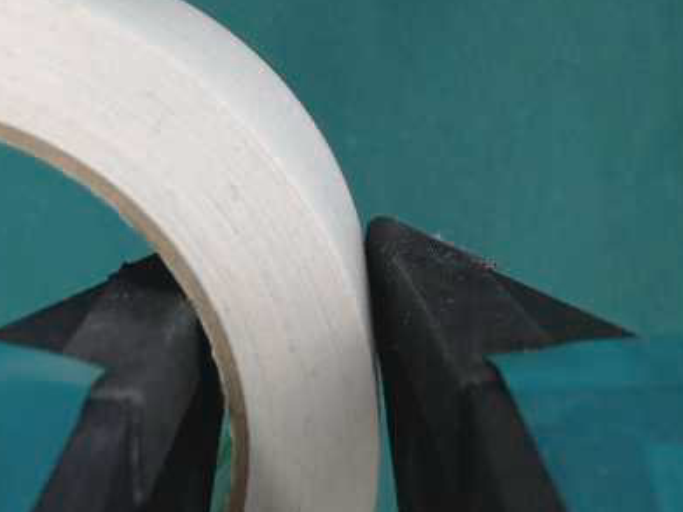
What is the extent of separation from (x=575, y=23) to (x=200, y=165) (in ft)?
0.696

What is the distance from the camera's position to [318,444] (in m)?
0.126

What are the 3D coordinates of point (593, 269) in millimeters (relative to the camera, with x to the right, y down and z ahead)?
(68, 4, 307)

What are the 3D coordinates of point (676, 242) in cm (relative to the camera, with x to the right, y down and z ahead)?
(9.0, -0.4, 30.7)

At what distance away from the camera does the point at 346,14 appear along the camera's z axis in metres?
0.301

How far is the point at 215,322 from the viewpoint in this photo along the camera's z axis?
118 mm

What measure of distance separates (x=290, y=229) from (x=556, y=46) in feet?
0.669

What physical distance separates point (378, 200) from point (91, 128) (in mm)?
198

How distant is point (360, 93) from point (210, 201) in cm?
19.3

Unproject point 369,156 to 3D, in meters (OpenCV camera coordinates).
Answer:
(0.008, -0.027, 0.304)

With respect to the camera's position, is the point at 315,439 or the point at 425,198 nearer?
the point at 315,439

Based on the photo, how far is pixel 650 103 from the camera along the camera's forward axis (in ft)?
0.996

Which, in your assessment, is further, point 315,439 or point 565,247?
point 565,247

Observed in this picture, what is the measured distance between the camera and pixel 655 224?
306 mm

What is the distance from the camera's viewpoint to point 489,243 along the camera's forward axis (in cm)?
30.6

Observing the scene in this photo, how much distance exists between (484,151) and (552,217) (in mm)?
26

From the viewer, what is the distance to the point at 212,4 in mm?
301

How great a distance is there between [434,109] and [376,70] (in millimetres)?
19

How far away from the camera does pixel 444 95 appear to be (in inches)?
11.91

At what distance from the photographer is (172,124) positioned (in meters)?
0.111

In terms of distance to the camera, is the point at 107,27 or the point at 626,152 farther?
the point at 626,152
